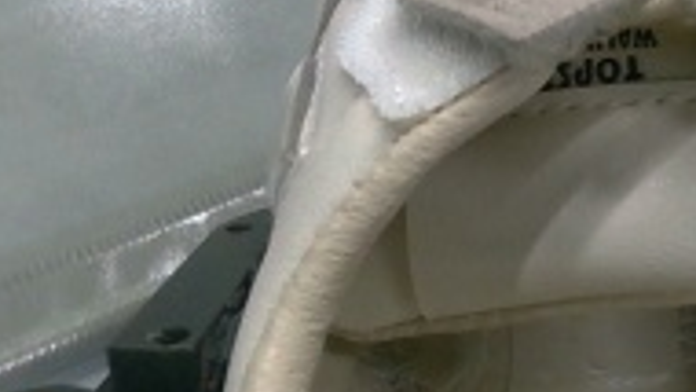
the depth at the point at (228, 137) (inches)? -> approximately 8.5 inches
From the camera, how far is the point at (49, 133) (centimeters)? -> approximately 21.8 centimeters
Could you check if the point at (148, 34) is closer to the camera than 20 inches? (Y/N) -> Y
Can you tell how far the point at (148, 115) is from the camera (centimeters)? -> approximately 22.2 centimeters
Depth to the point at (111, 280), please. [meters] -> approximately 0.189 meters
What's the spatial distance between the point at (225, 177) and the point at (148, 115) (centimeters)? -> approximately 2.9 centimeters
